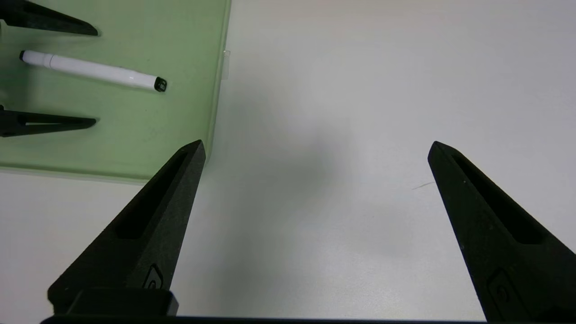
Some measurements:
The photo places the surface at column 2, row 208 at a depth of 28.8 centimetres.
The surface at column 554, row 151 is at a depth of 26.4 centimetres.
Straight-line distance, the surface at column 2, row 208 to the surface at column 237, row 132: 24.6 centimetres.
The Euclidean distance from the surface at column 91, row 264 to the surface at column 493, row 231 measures 9.6 centimetres.
